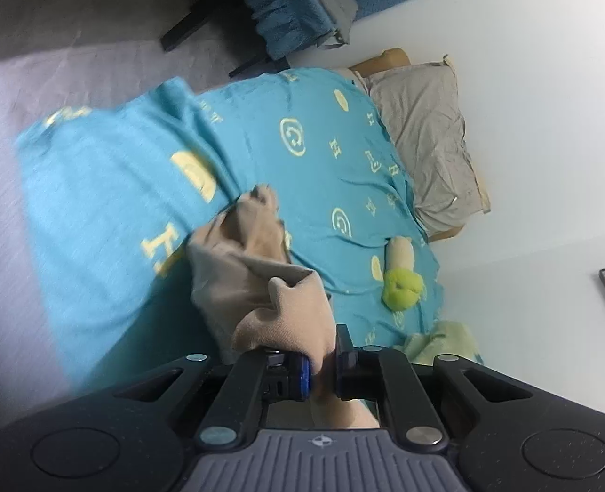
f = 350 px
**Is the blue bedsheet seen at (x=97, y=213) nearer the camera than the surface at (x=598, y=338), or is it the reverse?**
blue bedsheet seen at (x=97, y=213)

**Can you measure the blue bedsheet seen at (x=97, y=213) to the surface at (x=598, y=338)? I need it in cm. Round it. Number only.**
142

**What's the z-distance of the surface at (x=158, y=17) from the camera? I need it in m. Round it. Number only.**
0.90

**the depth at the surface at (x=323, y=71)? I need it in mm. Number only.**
877

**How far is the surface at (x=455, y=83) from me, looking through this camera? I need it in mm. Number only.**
1164

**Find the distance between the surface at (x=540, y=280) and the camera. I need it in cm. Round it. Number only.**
130

